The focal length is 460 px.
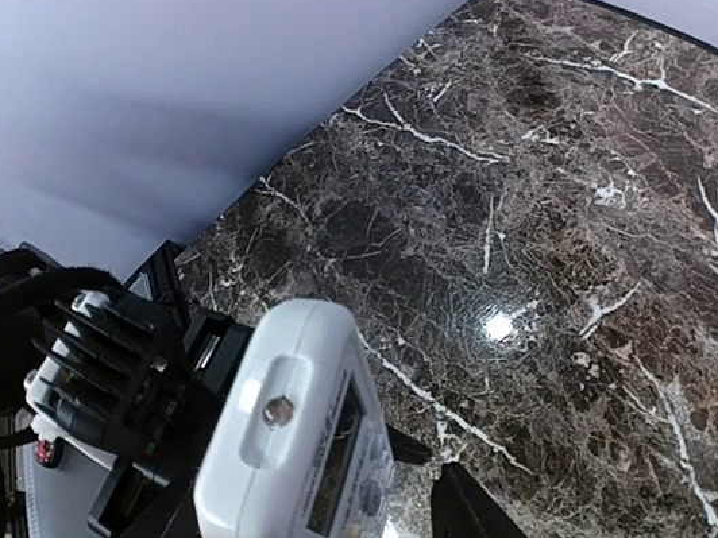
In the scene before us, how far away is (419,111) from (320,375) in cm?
55.0

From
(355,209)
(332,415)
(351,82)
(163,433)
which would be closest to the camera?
(332,415)

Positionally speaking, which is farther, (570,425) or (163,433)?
(570,425)

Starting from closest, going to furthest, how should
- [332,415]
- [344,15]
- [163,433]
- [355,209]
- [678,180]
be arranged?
[332,415] < [163,433] < [678,180] < [355,209] < [344,15]

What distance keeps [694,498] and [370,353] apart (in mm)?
317

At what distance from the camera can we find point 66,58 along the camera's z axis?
46.3cm

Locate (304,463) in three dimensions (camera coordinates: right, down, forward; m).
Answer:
(-0.008, 0.030, 0.066)

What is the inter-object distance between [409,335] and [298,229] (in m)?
0.219

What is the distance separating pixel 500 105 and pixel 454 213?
15.5cm

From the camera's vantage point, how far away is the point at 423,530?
33.9cm

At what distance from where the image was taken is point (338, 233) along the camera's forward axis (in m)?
0.540

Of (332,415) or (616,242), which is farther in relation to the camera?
(616,242)

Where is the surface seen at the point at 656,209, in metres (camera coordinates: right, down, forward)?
(0.272, -0.051, 0.361)

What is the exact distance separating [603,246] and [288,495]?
15.41 inches

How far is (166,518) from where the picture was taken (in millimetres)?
61

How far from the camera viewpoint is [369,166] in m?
0.566

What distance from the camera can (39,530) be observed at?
21.69 inches

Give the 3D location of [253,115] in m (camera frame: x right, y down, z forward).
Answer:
(-0.153, -0.225, 0.639)

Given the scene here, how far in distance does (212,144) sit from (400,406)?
461 millimetres

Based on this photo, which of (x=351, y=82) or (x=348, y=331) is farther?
(x=351, y=82)

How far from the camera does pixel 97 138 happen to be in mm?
550

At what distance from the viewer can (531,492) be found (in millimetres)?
315

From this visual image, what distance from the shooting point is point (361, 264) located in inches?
19.72
